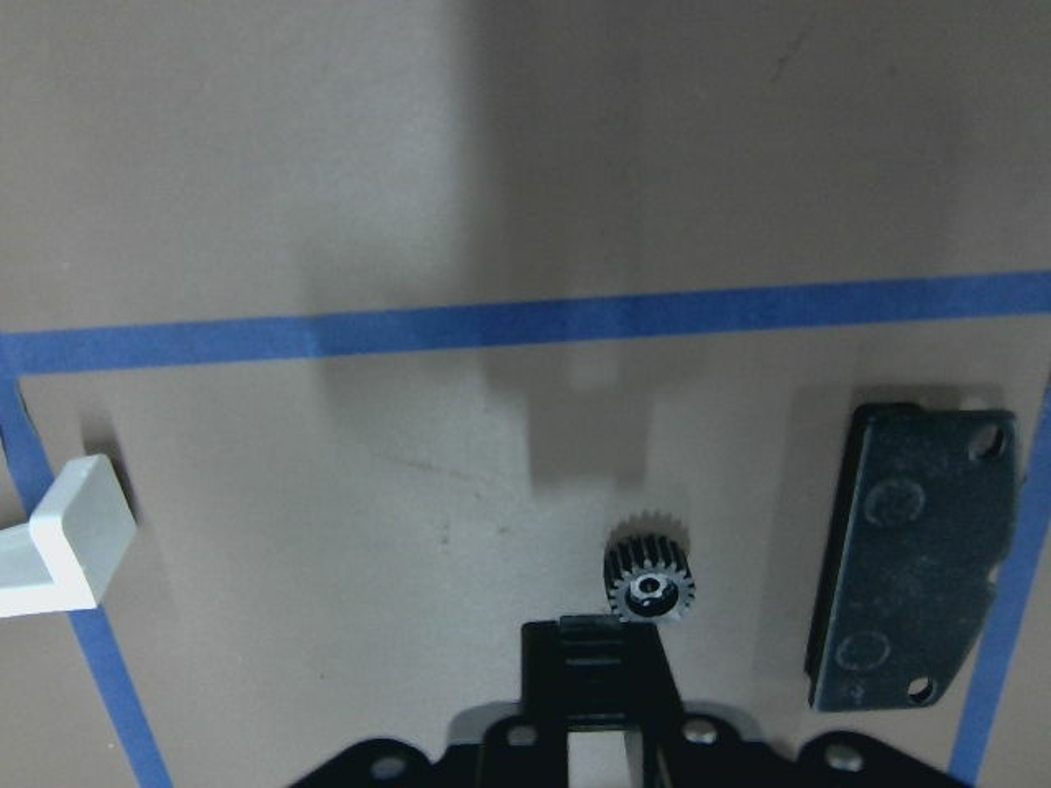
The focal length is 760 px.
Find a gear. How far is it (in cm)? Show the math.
Location: (647, 570)
Edge pixels: (605, 577), (692, 577)
Size in pixels = 692 - 605 = 87 px
Real size: about 2.1 cm
Distance from the camera = focal length * real size / size in pixels = 760 * 2.1 / 87 = 18.3 cm
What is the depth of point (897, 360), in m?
0.172
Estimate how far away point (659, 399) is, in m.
0.175
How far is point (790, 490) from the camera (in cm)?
18.6
